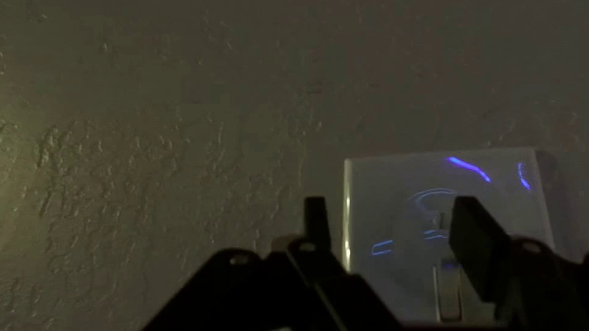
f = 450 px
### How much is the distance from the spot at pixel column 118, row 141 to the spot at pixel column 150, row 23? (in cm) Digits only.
8.8

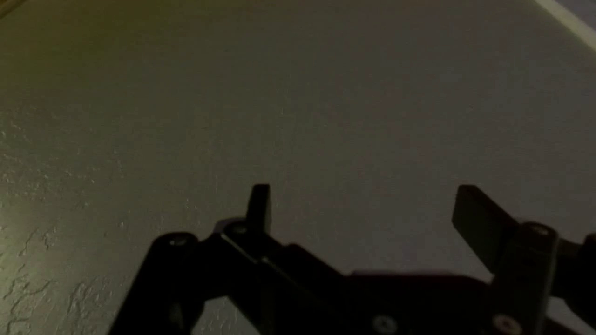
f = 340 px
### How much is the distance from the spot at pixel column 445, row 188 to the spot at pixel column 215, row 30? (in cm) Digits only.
51.3

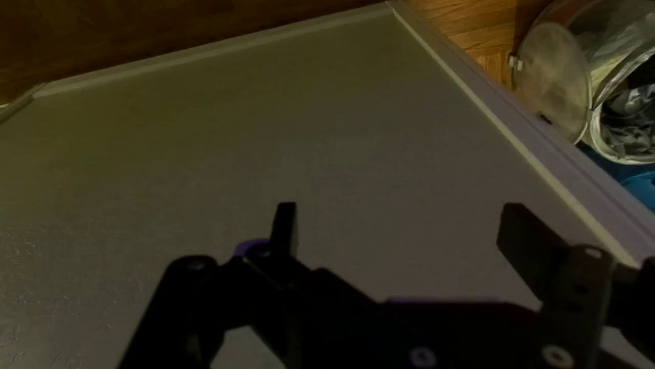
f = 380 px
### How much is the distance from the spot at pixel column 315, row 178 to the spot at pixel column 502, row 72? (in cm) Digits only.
124.7

